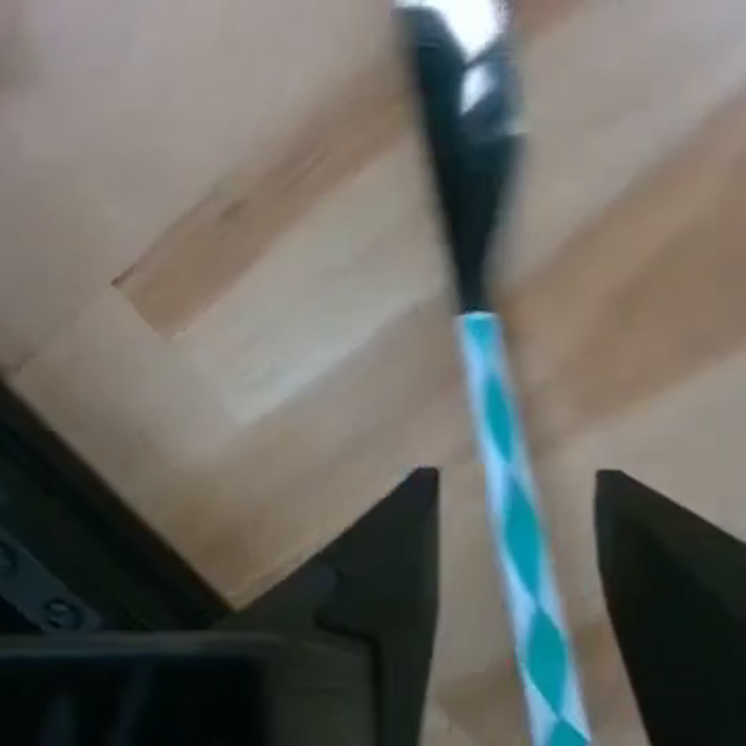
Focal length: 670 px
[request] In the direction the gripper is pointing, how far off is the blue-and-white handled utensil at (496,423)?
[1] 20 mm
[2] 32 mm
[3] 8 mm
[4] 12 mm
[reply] [2]
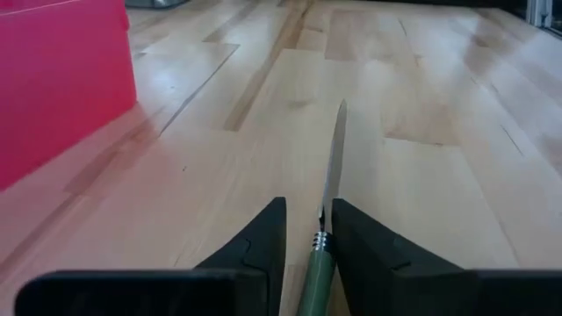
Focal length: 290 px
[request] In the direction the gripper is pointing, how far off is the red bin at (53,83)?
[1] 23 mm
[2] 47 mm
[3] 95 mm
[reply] [2]
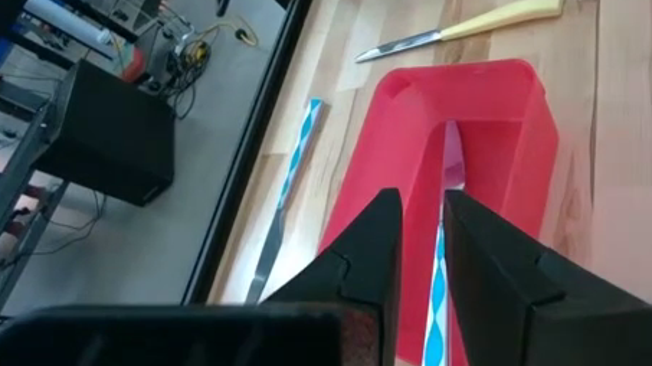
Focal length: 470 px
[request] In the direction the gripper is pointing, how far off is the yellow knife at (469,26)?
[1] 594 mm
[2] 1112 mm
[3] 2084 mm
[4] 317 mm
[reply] [4]
